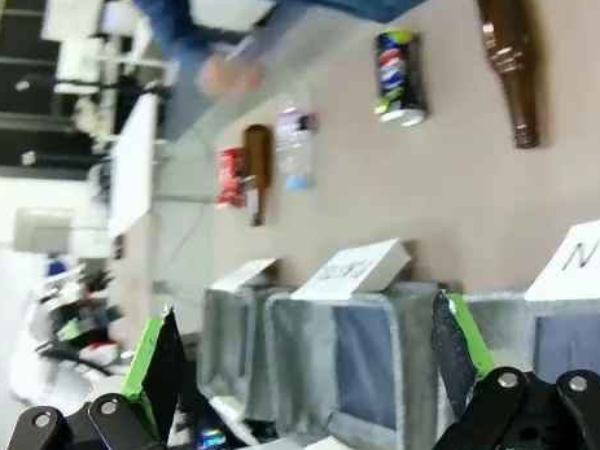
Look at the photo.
Distance of the crushed red can at 232,177 from the lens?
1) 94 centimeters
2) 63 centimeters
Answer: 1
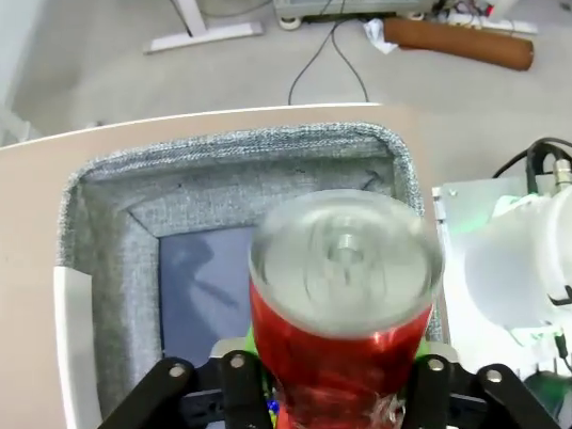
Distance of the basket at 231,154 from the lens?
1) 41 centimeters
2) 24 centimeters
Answer: 2
